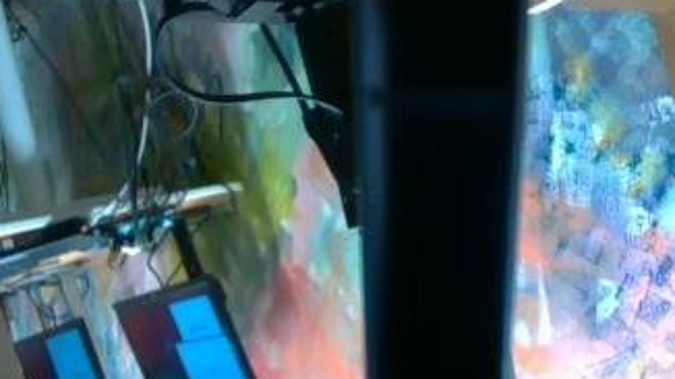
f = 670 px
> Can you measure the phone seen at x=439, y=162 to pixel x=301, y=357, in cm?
149.2
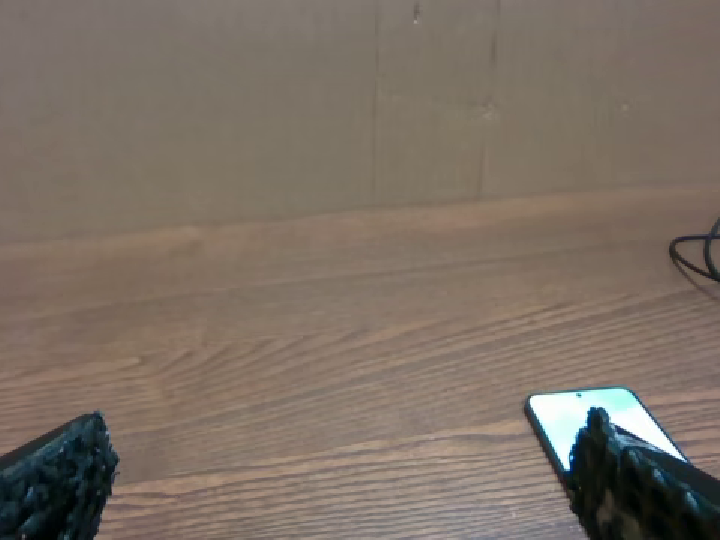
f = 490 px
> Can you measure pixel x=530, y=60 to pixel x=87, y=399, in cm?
59.1
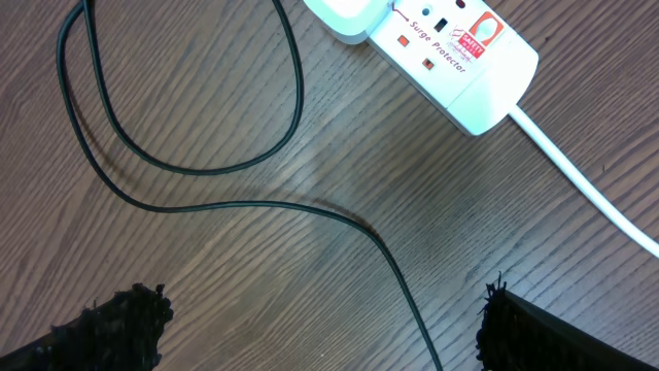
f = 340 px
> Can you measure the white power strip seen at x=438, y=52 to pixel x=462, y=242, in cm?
14.4
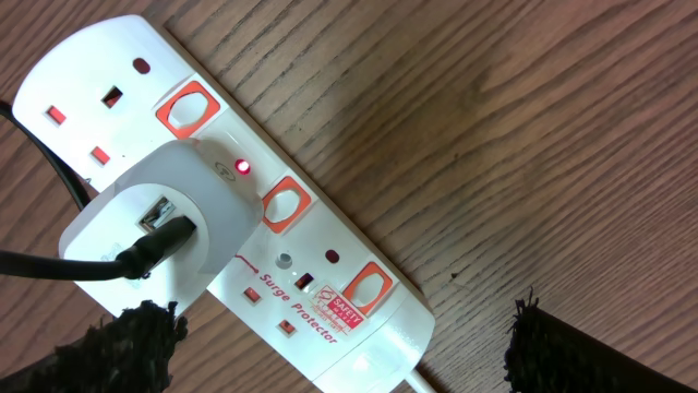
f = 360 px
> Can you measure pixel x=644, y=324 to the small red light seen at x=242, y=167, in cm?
23.0
